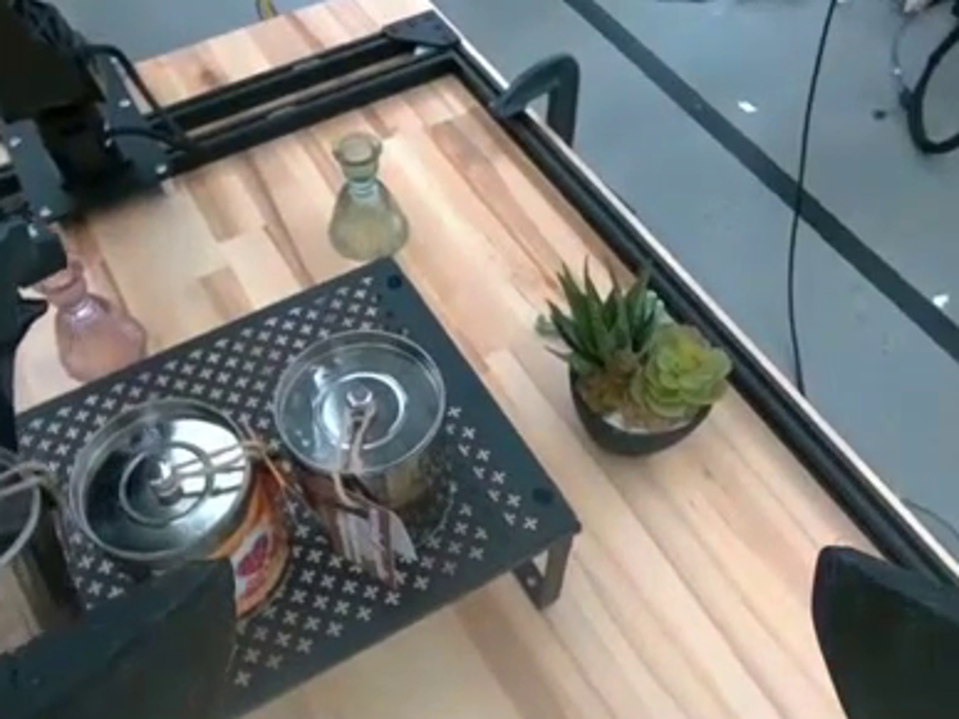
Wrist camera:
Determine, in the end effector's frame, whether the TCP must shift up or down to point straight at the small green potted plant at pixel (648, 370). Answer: Down.
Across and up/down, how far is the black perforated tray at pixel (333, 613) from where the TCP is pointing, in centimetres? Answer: 7.2 centimeters left, 16.2 centimeters down.
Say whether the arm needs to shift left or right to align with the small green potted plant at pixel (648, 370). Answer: Right.
